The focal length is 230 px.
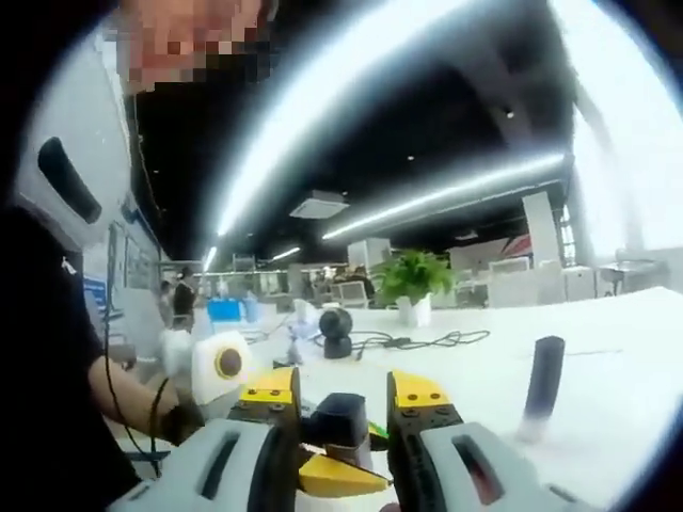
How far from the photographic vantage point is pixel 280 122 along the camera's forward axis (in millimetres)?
1864

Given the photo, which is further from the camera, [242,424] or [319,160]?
[319,160]

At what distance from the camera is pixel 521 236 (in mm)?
4068

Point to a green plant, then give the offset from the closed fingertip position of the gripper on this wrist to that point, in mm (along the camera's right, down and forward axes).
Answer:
[411, 283], offset (214, 17, 714)

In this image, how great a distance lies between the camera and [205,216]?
3.648 m

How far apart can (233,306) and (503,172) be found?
13.482 ft

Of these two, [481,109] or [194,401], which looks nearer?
[194,401]

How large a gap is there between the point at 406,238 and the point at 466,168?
2808 mm

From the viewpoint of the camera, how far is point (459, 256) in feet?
16.549

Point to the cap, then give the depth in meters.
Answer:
[339,418], 0.095 meters

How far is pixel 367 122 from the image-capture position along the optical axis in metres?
2.201

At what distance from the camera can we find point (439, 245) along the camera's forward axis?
5309 millimetres

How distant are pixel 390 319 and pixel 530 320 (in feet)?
2.243

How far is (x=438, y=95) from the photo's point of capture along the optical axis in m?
1.740

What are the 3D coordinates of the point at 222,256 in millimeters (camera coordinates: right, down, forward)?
(-3189, -187, 4914)

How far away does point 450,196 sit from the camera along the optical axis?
13.701 ft

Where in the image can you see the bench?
(619, 352)

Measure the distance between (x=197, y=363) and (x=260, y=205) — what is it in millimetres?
4215

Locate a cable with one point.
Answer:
[411, 341]

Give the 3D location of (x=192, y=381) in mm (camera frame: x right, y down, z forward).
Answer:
(-114, 84, 115)

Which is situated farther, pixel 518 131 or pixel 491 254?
pixel 491 254
